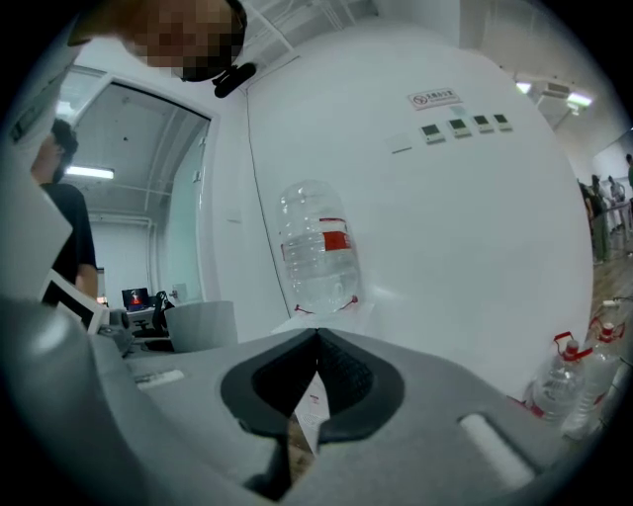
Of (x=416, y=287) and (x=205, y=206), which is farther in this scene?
(x=205, y=206)

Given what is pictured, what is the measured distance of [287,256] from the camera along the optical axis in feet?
1.61

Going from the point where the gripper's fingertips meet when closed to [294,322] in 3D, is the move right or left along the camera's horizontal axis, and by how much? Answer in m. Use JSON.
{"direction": "left", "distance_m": 0.075}

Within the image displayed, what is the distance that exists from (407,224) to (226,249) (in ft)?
3.22

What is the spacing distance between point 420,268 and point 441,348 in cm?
35.5

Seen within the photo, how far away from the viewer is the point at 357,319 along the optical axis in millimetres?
445

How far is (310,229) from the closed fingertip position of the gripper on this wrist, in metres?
0.37

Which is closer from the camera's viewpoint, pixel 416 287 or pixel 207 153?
pixel 416 287

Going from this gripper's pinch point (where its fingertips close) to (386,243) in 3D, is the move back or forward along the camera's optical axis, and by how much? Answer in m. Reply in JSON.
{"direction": "forward", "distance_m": 0.464}

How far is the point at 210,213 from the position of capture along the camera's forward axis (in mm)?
803

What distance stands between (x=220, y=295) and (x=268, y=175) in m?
0.79

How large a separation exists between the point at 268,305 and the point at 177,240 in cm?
93.2

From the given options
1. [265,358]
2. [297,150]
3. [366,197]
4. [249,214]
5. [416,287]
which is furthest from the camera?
[249,214]

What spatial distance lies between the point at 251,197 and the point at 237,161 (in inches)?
16.82

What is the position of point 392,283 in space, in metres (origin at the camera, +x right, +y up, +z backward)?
(0.301, -0.122, -0.556)

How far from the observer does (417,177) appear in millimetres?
503

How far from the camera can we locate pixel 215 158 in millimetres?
867

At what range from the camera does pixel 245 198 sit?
965 mm

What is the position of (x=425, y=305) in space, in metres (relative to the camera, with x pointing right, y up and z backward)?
(0.424, -0.207, -0.491)

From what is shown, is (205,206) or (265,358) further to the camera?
(205,206)

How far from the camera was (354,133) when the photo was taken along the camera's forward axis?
2.021 feet

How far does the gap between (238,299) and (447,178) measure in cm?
123.0

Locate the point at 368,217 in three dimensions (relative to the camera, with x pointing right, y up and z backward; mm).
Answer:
(216, 148, -602)

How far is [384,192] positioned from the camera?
0.57 m

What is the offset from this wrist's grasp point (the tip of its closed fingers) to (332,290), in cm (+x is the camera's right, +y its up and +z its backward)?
(5.6, -6.2, -34.6)

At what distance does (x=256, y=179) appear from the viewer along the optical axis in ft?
3.03

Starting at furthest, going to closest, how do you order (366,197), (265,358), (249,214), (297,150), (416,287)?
1. (249,214)
2. (297,150)
3. (366,197)
4. (416,287)
5. (265,358)
